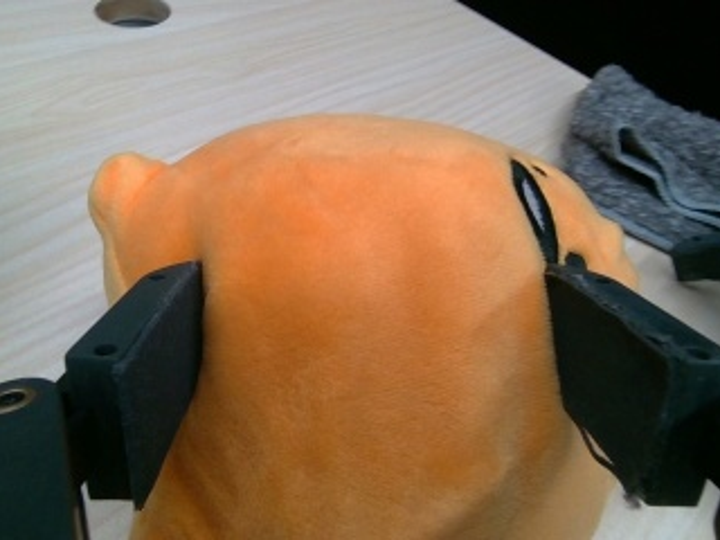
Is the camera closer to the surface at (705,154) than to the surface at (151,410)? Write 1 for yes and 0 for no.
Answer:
0
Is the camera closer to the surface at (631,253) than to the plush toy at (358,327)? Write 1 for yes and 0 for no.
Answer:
0
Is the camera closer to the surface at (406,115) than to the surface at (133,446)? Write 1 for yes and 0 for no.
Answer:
0
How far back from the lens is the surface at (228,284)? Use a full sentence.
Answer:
The distance between the lens and the surface at (228,284) is 8.8 cm.
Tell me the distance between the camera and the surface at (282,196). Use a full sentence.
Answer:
The z-distance from the camera to the surface at (282,196) is 9.0 cm.
